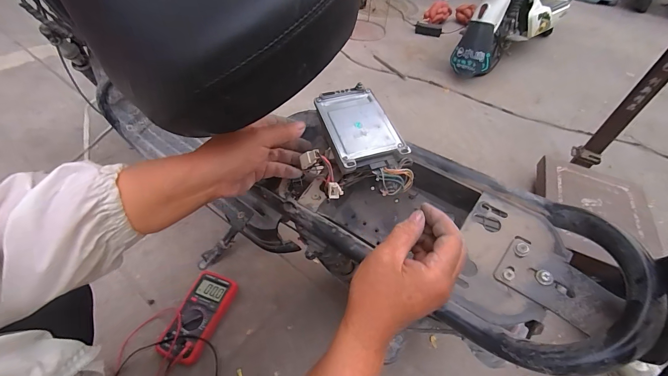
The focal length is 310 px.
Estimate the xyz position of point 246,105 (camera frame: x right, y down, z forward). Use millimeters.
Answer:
(-60, -57, 213)

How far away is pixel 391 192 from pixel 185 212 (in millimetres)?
227

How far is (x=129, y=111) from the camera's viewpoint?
30.95 inches

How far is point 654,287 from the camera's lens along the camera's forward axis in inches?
9.67

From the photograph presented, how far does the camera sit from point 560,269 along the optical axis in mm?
296

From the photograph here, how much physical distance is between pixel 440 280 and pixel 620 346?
0.143 metres

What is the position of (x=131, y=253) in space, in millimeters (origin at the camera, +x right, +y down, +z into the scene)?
(-545, 176, 833)

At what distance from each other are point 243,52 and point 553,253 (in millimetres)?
330

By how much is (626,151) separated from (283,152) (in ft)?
5.342

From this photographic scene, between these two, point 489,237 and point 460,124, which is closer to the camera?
point 489,237

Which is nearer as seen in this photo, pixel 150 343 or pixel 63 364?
pixel 63 364

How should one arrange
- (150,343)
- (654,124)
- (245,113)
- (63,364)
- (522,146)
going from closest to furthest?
(245,113) → (63,364) → (150,343) → (522,146) → (654,124)

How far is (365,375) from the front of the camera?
0.243 m

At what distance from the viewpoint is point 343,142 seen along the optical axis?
1.173 feet

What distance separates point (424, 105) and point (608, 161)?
30.38 inches

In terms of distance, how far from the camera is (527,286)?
0.294 meters

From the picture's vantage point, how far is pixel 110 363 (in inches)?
25.20

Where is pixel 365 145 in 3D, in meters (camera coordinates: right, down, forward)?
(0.036, -0.049, 0.356)

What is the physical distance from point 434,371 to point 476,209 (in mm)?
506

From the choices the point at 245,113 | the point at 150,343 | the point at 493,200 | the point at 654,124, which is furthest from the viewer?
the point at 654,124

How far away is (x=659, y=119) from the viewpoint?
4.693 ft

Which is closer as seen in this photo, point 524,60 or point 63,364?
point 63,364

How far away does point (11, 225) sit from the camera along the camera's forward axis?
0.249 meters
